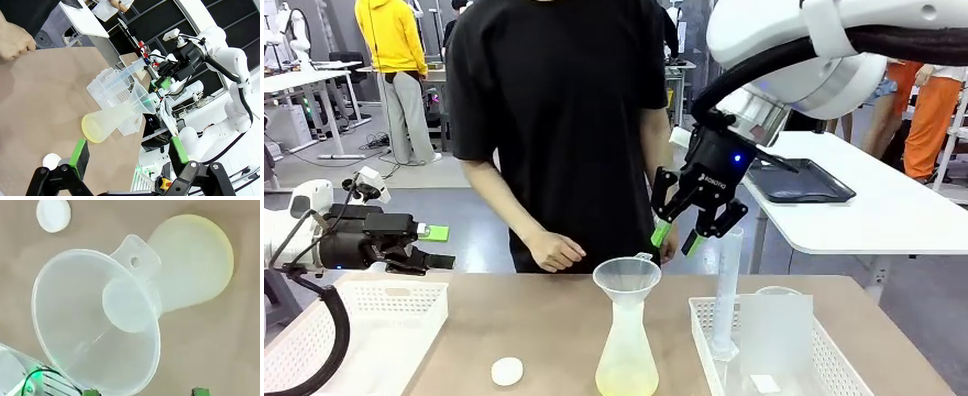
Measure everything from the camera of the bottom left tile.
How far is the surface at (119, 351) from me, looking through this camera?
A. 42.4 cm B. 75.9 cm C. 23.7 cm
C
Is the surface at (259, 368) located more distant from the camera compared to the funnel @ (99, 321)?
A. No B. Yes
B
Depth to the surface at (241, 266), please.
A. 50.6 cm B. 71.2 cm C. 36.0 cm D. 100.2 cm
C
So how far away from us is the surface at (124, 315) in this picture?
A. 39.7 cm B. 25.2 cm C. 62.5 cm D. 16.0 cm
B
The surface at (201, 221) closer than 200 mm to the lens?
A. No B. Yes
A
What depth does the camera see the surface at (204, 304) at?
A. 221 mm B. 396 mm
B
